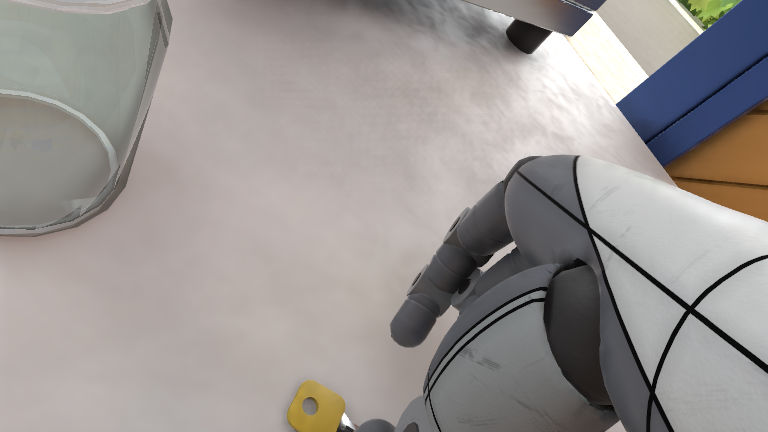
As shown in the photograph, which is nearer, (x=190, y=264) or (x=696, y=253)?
(x=696, y=253)

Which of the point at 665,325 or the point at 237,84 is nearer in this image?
the point at 665,325

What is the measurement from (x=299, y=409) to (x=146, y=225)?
0.102 m

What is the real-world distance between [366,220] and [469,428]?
0.200 meters

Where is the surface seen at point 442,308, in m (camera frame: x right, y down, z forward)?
(0.023, 0.036, 0.189)

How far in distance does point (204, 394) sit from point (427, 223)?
172mm

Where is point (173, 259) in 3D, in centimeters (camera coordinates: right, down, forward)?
(-9.0, 1.9, 20.9)

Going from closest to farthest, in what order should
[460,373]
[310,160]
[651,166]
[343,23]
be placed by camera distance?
[460,373]
[310,160]
[343,23]
[651,166]

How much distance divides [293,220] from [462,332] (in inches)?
6.87

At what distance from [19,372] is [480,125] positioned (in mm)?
360

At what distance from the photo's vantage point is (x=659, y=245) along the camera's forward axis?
0.238ft

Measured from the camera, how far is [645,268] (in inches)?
2.80

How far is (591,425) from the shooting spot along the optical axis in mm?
82

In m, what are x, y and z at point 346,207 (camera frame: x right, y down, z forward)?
(-0.022, -0.005, 0.282)

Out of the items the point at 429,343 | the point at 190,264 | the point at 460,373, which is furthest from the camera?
the point at 429,343

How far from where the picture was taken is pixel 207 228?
0.742 feet

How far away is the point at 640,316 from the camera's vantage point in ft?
0.221

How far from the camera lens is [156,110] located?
248 millimetres

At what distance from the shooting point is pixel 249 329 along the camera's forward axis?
0.210 meters

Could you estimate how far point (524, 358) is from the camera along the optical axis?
0.270 ft

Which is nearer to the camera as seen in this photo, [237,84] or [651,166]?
[237,84]

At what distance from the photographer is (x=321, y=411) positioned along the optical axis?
205mm

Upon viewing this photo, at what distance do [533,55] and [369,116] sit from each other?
0.348 m
